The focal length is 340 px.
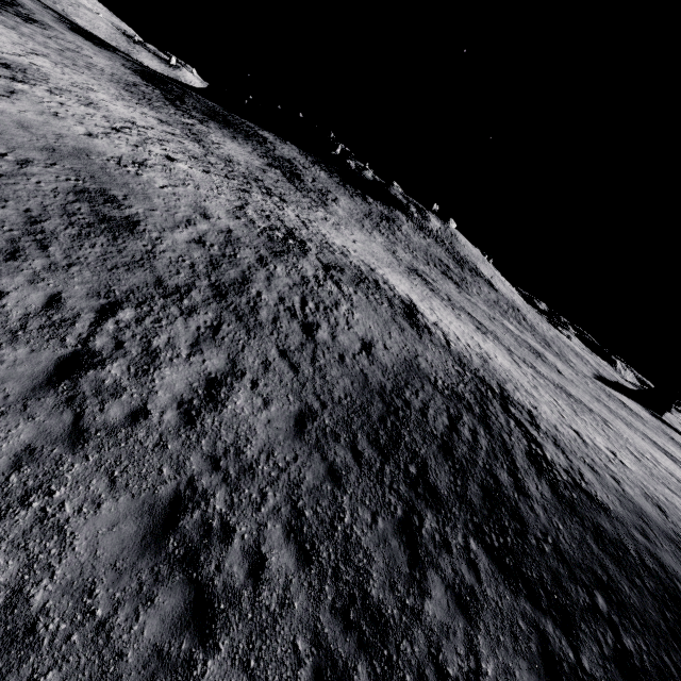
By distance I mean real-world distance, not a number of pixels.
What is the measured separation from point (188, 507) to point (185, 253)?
10.2 meters

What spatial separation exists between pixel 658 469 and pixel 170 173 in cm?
3903

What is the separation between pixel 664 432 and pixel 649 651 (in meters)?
64.8

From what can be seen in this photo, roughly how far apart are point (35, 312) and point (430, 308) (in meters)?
26.5

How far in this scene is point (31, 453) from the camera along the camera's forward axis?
20.3ft

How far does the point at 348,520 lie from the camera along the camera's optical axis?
831 cm

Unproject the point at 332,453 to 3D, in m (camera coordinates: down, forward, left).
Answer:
(3.23, 9.71, 0.23)

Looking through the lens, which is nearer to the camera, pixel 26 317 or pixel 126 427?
pixel 126 427

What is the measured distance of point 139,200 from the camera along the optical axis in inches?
590

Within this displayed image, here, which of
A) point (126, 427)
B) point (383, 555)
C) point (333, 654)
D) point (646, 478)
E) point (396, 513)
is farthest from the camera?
point (646, 478)

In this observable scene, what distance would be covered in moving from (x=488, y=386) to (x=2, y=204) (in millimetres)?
21815

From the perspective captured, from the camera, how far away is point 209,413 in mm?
8688

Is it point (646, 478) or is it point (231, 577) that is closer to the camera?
point (231, 577)

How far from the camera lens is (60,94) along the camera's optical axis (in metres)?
19.9

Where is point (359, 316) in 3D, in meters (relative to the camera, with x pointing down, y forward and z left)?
(-1.25, 17.84, -0.98)

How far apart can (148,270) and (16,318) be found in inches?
169

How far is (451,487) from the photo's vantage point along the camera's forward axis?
431 inches

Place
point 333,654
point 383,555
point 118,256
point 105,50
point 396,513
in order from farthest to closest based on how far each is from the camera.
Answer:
point 105,50, point 118,256, point 396,513, point 383,555, point 333,654

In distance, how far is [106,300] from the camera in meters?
9.70

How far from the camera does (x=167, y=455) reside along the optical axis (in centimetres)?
740

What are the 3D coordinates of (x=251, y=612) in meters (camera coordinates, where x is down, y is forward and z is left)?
(4.84, 6.06, 1.58)

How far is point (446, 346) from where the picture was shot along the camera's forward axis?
21.4 metres

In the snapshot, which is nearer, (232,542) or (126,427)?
(232,542)
